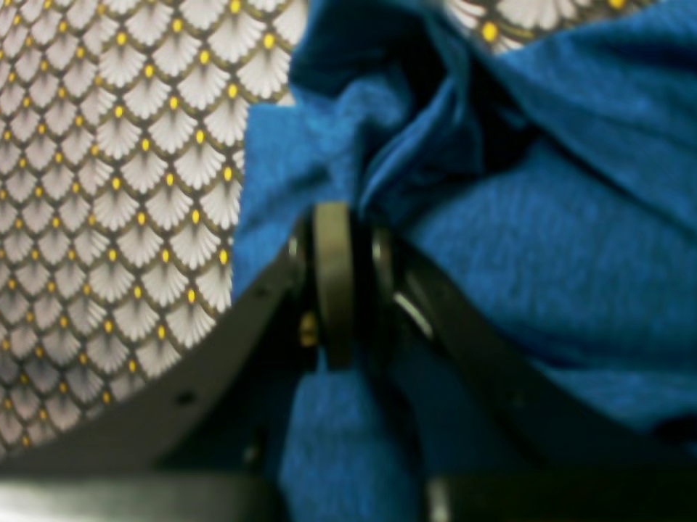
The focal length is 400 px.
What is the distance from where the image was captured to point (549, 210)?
0.351ft

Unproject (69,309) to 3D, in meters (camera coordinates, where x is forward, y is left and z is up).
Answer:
(0.231, 0.161, -0.028)

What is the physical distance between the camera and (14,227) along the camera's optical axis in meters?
0.26

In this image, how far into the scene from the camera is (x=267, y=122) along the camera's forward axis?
6.26 inches

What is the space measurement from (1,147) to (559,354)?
0.35 m

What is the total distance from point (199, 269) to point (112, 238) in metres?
0.06

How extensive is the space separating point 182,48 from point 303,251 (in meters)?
0.16

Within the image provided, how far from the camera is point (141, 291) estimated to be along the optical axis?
0.21 m

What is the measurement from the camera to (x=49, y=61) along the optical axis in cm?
24.7

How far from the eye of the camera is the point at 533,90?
108 mm

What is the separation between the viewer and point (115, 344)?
0.21m

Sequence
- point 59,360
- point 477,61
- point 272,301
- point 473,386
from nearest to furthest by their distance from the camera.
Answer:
1. point 473,386
2. point 272,301
3. point 477,61
4. point 59,360

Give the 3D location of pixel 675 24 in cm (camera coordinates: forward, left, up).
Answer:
(9.4, -8.0, 5.8)

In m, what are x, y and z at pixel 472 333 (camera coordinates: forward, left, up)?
(0.070, -0.022, -0.013)

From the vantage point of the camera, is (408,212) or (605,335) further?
(408,212)

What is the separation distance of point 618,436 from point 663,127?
88 millimetres

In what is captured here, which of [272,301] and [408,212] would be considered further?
[408,212]

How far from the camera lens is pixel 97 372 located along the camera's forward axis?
0.22 meters

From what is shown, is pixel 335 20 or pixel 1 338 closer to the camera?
pixel 335 20

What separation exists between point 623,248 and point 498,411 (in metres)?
0.07

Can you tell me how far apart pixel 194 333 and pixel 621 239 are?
17.6 cm

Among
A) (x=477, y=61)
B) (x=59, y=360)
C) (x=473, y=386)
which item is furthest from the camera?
(x=59, y=360)

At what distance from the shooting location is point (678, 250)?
0.10m
